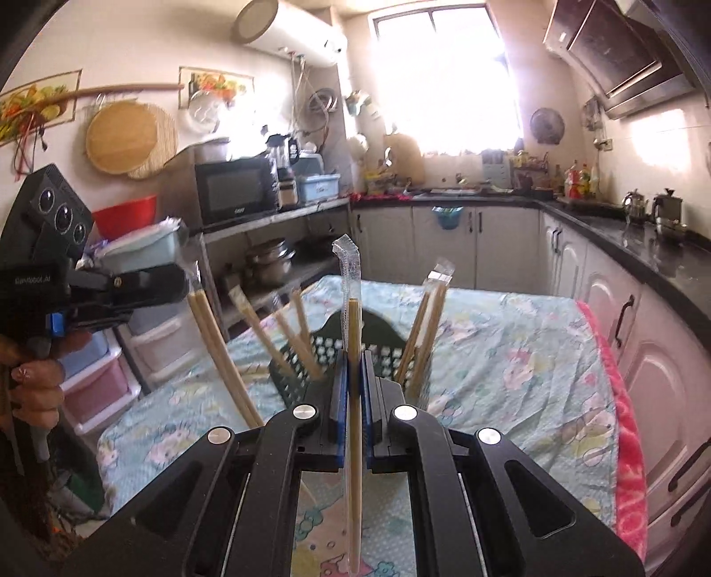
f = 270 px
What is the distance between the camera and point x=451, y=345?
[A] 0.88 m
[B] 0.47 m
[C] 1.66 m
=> [B] 0.47 m
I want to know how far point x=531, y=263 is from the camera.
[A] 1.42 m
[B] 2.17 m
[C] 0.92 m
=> [A] 1.42 m
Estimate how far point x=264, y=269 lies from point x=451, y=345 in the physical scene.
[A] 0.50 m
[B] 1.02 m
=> [B] 1.02 m
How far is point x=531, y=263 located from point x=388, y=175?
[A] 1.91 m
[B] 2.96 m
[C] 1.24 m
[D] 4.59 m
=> [C] 1.24 m
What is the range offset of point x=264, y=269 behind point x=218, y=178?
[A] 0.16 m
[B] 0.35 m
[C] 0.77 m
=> [B] 0.35 m
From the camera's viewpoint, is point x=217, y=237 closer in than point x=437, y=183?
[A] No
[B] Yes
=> [B] Yes
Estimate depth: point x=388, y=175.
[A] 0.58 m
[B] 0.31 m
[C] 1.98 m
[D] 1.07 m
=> [C] 1.98 m
